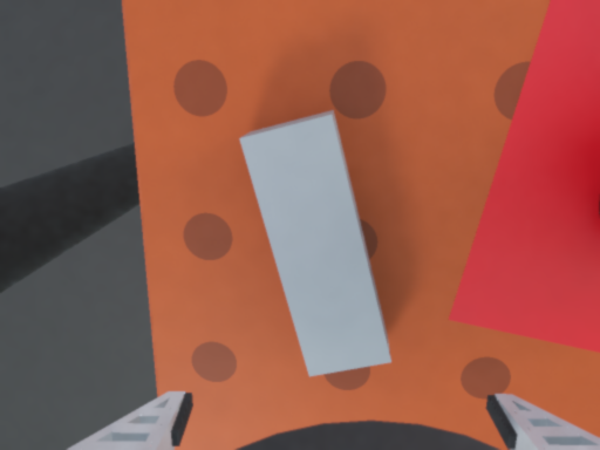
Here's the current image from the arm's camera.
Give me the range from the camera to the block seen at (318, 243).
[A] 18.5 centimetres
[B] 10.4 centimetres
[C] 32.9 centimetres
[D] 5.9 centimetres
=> A
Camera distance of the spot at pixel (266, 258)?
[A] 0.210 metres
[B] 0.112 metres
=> A
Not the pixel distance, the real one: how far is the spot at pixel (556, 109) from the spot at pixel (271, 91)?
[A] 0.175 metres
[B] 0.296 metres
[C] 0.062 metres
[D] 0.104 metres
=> D
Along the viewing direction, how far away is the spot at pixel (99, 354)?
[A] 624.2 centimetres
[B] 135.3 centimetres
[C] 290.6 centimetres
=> B
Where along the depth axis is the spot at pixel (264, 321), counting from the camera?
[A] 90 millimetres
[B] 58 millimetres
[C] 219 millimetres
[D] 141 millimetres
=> C
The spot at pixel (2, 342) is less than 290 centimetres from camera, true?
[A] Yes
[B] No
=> A
